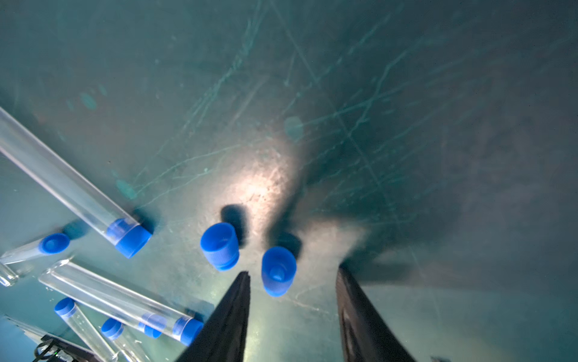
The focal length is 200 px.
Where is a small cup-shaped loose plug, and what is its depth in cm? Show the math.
Location: (278, 271)
Endpoints: (261, 270), (295, 273)
Size in the image = √((295 - 261)² + (273 - 270)²) = 34 px
Real size ≈ 1.5 cm
Depth = focal length · real size / size in the image = 200 · 1.5 / 34 = 8.8 cm
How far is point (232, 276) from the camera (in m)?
0.123
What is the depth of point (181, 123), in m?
0.082
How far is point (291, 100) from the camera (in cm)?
6.5
